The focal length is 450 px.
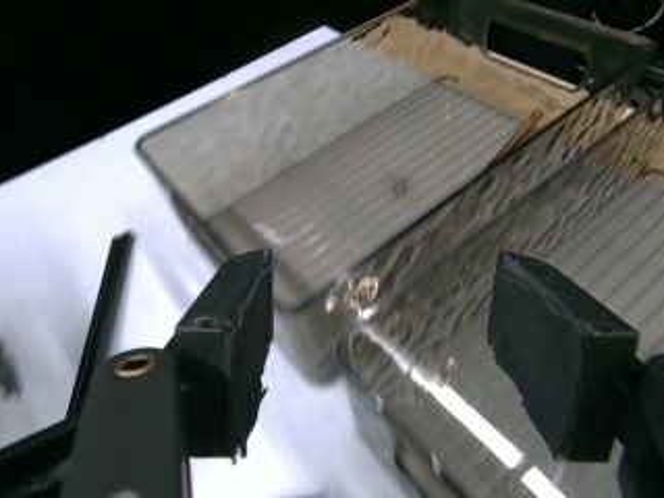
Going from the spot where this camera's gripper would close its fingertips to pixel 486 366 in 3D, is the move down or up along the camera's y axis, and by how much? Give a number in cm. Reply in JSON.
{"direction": "down", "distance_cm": 5.1}

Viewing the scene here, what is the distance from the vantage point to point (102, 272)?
0.295m

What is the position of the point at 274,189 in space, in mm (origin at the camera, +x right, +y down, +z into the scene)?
(-41, -42, 323)

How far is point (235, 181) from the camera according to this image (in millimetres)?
312

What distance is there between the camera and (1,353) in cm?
19.6

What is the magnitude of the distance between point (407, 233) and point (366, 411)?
7.1cm

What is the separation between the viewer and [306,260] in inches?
10.93

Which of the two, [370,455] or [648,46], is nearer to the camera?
[370,455]

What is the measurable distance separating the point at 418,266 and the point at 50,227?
0.907 ft

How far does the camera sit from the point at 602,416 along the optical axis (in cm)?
7.2

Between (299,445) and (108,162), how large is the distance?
282 mm

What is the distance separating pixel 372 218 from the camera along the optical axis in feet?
0.961

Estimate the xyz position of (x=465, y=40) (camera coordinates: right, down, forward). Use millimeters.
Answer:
(105, -164, 351)

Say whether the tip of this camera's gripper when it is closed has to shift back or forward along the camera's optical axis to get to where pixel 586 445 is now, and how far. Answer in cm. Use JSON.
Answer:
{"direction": "back", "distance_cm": 3.9}

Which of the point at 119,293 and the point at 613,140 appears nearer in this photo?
the point at 613,140

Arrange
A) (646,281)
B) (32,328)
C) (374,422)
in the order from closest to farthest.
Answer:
(374,422) < (646,281) < (32,328)

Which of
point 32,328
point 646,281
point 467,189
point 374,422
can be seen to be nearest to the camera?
point 374,422

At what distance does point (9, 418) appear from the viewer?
0.785 feet

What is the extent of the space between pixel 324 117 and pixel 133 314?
186 millimetres

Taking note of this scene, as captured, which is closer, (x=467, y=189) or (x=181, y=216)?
(x=467, y=189)

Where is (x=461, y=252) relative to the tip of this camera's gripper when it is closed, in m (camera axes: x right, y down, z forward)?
(0.041, -0.005, 0.067)

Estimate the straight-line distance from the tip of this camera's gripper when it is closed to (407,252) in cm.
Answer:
8.2

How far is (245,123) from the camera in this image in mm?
291

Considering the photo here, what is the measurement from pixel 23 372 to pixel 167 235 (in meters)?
0.114

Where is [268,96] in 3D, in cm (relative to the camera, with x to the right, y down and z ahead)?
(-4.1, -9.8, 29.0)

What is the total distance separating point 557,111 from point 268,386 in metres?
0.270

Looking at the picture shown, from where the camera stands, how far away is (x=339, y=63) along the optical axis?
31.0 cm
